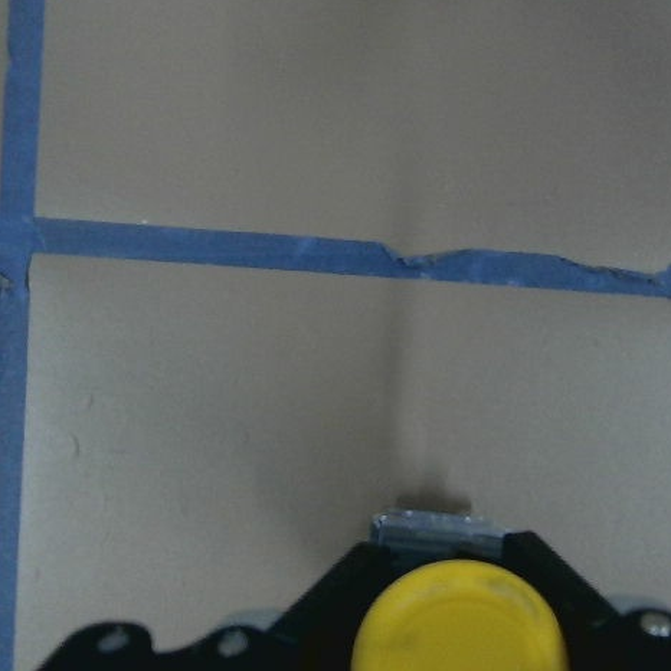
Along the camera's viewing axis, the yellow cap is 4.7 inches out.
